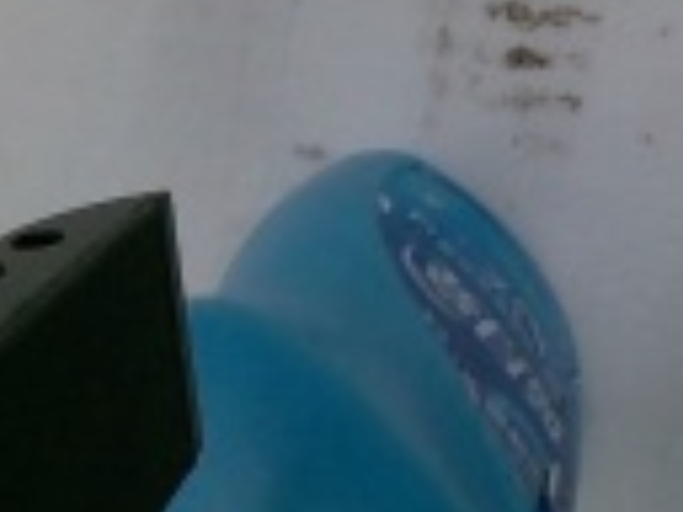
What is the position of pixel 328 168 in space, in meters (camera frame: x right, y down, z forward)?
(-0.002, -0.021, 0.281)

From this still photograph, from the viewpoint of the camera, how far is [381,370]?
0.568ft

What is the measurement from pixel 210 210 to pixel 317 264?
11.4cm

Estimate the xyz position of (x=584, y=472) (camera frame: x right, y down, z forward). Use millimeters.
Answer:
(66, 59, 313)

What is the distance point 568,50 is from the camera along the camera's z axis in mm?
288

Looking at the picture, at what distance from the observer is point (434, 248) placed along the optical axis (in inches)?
9.48

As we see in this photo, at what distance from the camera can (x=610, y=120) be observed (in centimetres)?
29.0

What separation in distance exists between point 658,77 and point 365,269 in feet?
0.389

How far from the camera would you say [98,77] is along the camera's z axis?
1.030 ft

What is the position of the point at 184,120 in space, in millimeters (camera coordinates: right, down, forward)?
(-38, -35, 313)

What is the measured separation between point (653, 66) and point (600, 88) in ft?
0.048

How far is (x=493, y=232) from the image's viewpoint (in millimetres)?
281

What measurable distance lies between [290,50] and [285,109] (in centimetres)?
1.5

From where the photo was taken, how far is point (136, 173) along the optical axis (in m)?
0.318

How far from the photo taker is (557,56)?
289mm

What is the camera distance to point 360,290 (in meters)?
0.199
